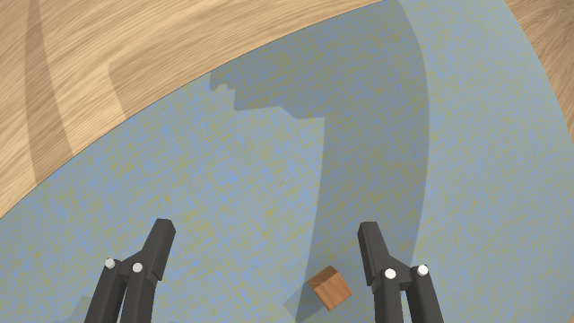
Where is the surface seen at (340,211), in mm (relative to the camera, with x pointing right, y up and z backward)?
(50, -47, -253)

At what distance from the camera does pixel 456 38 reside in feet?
0.996

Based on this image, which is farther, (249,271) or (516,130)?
(516,130)

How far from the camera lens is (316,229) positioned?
0.248 meters

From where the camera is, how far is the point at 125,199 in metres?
0.225

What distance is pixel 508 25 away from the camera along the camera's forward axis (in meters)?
0.334

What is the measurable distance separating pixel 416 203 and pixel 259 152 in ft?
0.555

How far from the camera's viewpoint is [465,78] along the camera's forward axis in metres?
0.297

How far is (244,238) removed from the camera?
0.238 meters

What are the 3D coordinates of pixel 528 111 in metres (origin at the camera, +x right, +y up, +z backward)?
(0.383, 0.079, -0.316)

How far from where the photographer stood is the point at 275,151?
0.821ft

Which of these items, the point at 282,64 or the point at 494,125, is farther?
the point at 494,125

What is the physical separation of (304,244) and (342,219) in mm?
42

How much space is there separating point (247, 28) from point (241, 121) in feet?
2.688

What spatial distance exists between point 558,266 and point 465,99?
38.0 centimetres

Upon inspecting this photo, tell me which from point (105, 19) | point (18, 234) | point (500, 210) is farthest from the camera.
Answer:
point (105, 19)

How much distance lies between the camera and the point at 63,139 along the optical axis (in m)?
0.781
